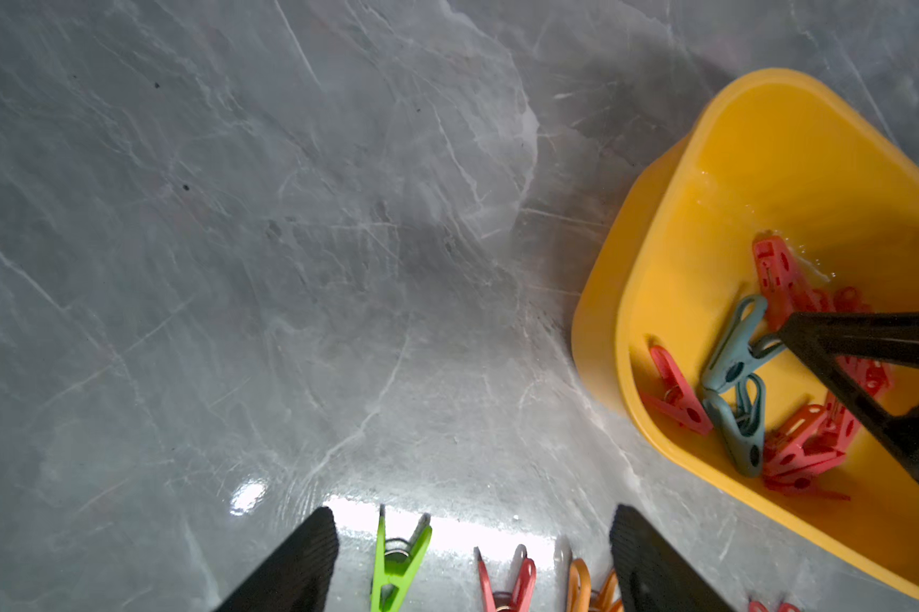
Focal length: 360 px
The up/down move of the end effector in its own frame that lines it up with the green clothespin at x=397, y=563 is 95 millimetres down.
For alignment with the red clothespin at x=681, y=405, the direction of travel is right.
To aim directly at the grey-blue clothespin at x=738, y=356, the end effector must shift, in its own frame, down.
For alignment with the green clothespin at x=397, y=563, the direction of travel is left.
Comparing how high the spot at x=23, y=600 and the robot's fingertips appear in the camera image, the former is lower.
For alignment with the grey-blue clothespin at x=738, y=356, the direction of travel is right.
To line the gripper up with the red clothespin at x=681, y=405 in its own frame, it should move 112 millimetres right and 42 millimetres down.
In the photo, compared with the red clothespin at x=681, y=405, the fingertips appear lower.
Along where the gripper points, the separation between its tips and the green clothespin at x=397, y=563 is 47 millimetres.
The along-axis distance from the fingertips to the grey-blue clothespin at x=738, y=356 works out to 111 millimetres.
